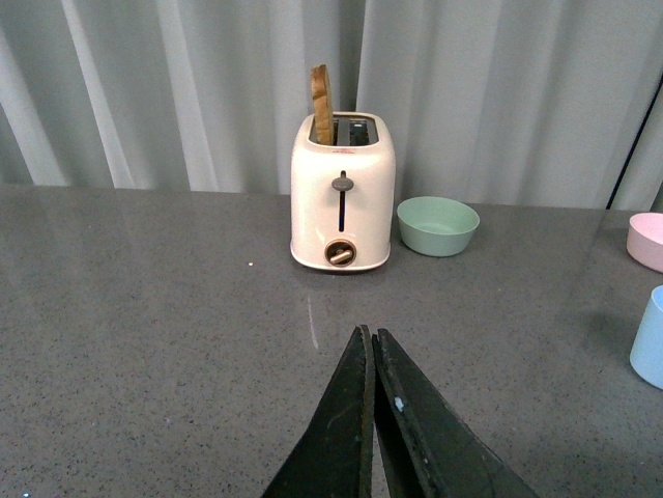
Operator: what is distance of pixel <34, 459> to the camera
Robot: 12.9 in
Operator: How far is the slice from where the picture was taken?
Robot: 20.1 in
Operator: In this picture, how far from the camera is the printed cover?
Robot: no printed cover visible
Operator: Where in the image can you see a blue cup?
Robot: <650, 338>
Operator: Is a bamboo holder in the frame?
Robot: no
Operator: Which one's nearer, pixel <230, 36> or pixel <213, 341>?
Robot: pixel <213, 341>
